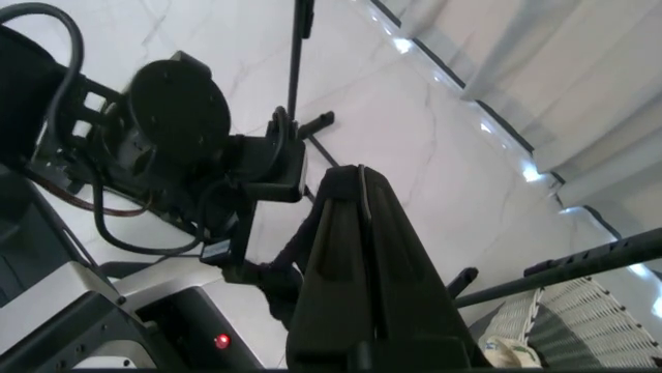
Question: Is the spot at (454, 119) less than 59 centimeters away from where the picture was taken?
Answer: no

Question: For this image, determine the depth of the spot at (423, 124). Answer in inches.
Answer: 52.1 inches

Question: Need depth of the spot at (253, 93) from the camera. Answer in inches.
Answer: 49.4 inches

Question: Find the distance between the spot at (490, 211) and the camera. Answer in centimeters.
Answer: 120.1 centimeters

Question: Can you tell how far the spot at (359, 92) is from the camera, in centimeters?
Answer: 134.7 centimeters

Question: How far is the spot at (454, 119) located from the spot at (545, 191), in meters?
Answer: 0.440 meters

